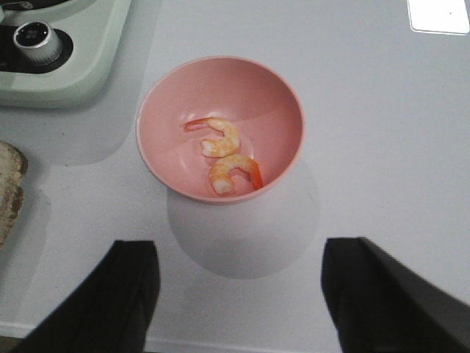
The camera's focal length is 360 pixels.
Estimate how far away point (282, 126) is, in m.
0.313
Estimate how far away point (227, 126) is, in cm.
34.2
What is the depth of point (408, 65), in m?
0.385
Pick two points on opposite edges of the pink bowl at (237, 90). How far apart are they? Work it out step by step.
True size ≈ 13.2 cm
Opposite edges: (143, 103), (297, 155)
Apparent size = √((297 - 143)² + (155 - 103)²) = 163 px
